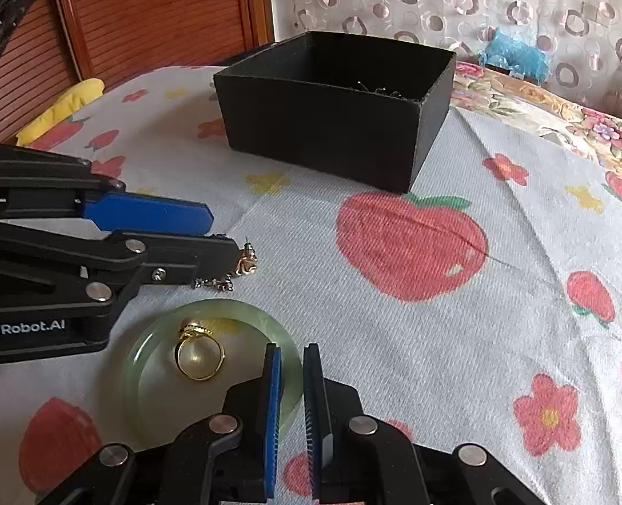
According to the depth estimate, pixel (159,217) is 5.7 inches from the camera.
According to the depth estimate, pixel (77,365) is 4.9 inches from the camera.
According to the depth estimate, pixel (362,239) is 6.7 inches from the camera.
